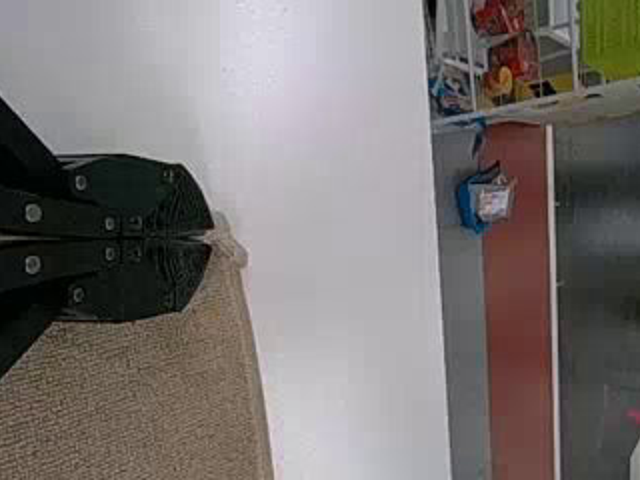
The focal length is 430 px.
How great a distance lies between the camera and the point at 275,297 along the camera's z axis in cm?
24.5

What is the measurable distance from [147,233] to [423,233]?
0.226 meters

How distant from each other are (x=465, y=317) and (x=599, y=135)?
2350mm

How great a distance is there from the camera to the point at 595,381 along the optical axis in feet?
10.557

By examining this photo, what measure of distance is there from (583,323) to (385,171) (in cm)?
338.1

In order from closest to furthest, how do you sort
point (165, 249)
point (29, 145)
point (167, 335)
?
point (29, 145), point (165, 249), point (167, 335)

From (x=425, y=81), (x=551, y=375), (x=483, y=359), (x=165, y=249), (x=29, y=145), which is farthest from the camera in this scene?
(x=551, y=375)

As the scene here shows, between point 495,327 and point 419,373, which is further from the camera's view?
point 495,327

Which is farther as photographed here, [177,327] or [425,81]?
[425,81]

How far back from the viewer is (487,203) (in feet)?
5.860

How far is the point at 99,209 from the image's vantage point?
5.53 inches

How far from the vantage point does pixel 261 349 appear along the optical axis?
239 mm

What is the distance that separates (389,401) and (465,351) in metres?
1.765

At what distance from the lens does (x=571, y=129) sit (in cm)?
281.6

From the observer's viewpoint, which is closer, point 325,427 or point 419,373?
point 325,427

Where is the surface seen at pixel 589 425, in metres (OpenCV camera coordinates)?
(2.051, 1.415, 3.122)

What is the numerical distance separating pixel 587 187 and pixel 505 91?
2.369 m

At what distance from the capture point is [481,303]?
6.595ft

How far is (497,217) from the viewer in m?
1.838

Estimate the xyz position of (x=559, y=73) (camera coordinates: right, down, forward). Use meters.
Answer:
(0.948, -0.664, 1.631)

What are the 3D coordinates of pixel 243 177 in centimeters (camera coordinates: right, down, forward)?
(-4.0, -3.3, 23.0)

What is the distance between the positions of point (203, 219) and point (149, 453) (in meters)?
0.107

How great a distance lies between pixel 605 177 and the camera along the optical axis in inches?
132.00
